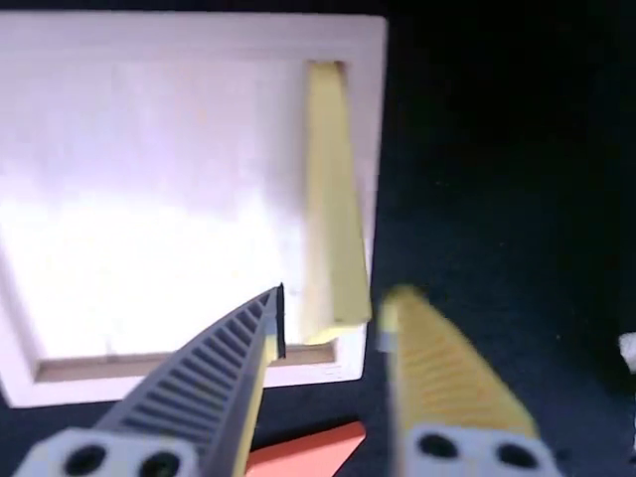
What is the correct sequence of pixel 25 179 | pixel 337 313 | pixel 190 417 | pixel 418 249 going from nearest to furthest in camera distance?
pixel 190 417
pixel 337 313
pixel 25 179
pixel 418 249

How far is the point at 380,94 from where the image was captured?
127 mm

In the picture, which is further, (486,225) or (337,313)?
(486,225)

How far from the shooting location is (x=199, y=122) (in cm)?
12.6

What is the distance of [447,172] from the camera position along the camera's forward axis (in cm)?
14.1

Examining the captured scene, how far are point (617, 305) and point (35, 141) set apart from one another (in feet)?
0.685

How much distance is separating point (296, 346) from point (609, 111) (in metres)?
0.128

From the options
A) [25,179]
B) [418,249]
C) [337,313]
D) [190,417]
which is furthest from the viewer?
[418,249]

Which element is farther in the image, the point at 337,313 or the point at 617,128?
the point at 617,128

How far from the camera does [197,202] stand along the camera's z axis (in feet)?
0.449

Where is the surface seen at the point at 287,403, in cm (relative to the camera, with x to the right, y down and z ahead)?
(-0.8, 6.8, 17.9)

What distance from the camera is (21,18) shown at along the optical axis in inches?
4.29

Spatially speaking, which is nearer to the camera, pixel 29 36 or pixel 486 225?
pixel 29 36

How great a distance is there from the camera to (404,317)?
0.379 feet

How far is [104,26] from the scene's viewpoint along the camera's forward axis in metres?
0.111

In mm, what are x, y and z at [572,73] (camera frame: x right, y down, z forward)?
(77, -46, 132)

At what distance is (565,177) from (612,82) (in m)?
0.030

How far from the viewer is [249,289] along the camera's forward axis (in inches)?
6.05

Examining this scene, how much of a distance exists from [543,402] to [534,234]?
8.8 centimetres

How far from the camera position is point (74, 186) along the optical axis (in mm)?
130

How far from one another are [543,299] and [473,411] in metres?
0.102

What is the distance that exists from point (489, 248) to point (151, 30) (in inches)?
4.83

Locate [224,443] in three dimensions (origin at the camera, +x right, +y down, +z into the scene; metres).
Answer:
(-0.015, 0.037, 0.080)
